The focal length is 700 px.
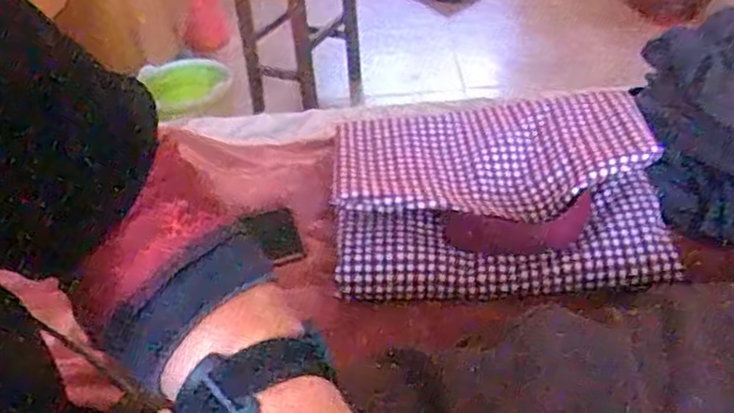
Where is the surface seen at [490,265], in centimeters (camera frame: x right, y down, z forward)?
(11.7, 5.5, 66.4)

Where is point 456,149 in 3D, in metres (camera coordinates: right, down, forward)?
(0.096, -0.061, 0.757)

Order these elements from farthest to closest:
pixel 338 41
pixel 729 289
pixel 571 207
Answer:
pixel 338 41
pixel 571 207
pixel 729 289

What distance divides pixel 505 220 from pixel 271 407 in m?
0.44

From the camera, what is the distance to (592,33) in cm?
260.6

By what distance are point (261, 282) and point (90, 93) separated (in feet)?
0.35

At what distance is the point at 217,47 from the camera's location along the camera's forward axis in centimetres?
246.8

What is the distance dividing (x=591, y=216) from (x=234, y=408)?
0.49m

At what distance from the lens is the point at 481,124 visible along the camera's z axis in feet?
2.54

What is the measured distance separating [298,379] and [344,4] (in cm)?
215.9

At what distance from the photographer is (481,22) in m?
2.69

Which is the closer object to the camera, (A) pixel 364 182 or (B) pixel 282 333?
(B) pixel 282 333

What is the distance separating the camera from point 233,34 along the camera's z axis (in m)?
2.37

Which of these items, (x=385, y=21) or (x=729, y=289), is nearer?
(x=729, y=289)

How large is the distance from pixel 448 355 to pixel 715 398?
0.708 feet

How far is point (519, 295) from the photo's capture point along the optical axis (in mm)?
652

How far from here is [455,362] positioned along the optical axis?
2.039 ft

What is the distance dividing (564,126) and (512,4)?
6.983 ft

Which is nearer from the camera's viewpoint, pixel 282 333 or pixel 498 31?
pixel 282 333

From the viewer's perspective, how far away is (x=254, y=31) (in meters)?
2.21

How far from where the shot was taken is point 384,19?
279.3 centimetres

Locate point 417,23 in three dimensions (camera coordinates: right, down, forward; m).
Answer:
(0.195, -0.710, 2.736)

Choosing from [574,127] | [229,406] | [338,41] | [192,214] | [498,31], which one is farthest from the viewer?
[498,31]
